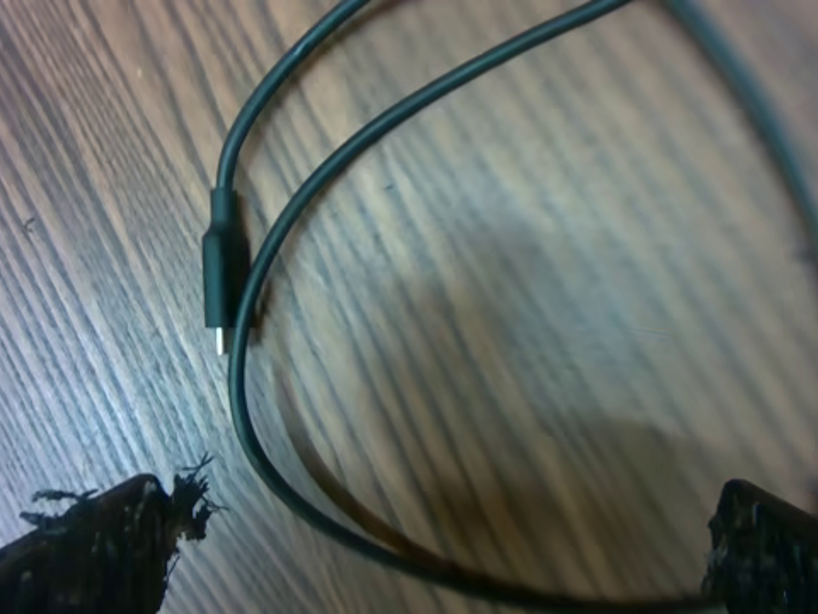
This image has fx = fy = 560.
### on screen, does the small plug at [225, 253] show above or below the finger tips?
above

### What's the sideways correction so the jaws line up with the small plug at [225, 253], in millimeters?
left by 57 millimeters

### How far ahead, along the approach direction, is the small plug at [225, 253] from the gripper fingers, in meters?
about 0.059 meters

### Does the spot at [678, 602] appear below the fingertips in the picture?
yes

